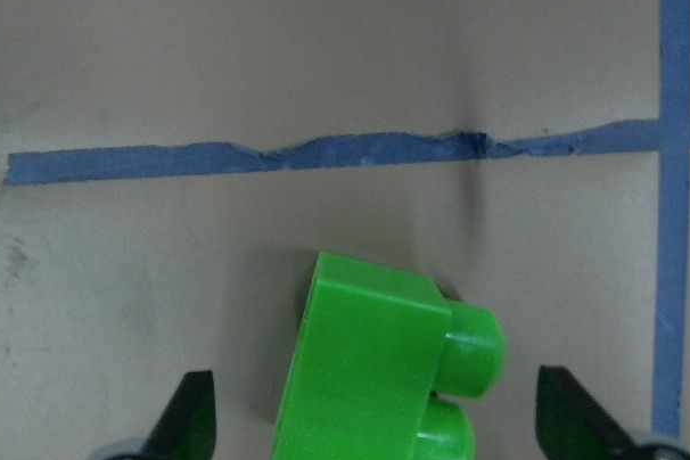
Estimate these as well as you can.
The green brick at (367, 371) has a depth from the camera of 6in.
